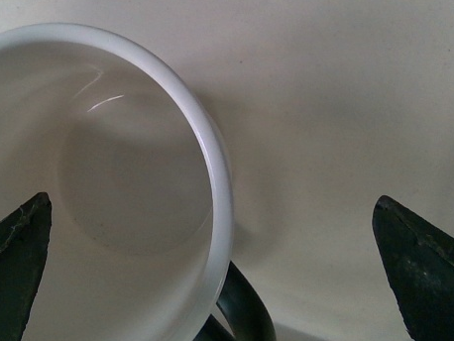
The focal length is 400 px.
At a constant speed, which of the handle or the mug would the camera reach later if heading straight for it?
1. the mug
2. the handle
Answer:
1
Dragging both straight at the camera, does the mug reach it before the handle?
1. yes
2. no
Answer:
2
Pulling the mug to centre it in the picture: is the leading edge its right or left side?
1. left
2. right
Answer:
2
